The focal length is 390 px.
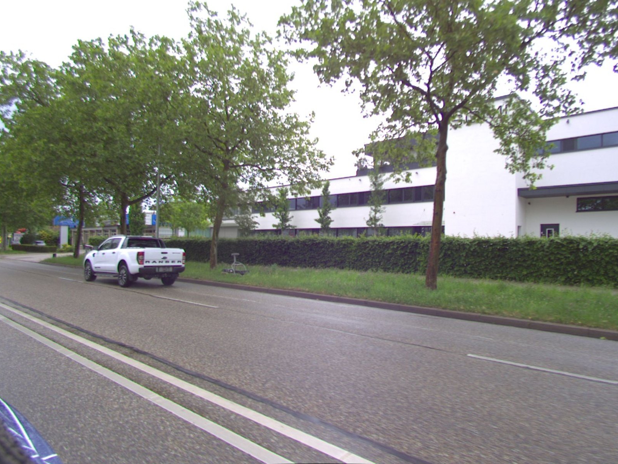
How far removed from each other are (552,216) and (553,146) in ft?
54.3

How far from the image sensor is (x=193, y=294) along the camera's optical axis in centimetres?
1228

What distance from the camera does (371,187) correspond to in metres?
35.7

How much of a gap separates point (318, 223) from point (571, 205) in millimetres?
20401

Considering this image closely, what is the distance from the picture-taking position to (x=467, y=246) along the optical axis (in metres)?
14.7

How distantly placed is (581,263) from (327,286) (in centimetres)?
827

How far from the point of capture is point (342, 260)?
739 inches

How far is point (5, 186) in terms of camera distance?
26504 millimetres

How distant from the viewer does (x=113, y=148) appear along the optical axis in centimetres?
2032

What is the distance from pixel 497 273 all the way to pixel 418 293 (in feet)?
16.8

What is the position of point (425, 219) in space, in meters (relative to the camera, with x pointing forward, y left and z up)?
(31.74, -9.74, 0.98)

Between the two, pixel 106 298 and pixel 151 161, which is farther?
pixel 151 161

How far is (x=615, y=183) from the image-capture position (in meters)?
21.4

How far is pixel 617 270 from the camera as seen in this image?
11579 mm

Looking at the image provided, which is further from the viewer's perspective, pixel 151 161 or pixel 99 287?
pixel 151 161

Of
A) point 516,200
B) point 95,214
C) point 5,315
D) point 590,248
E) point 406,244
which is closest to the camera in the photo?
point 5,315

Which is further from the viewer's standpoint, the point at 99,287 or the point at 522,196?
the point at 522,196

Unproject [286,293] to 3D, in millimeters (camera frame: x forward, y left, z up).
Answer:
(12428, 721, -1922)

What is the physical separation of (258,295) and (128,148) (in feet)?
43.2

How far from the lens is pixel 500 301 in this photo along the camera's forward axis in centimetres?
916

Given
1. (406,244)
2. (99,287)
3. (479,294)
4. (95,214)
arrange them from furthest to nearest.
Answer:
1. (95,214)
2. (406,244)
3. (99,287)
4. (479,294)

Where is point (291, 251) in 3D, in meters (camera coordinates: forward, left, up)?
(21.12, 0.97, -1.02)

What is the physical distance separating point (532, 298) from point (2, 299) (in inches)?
535
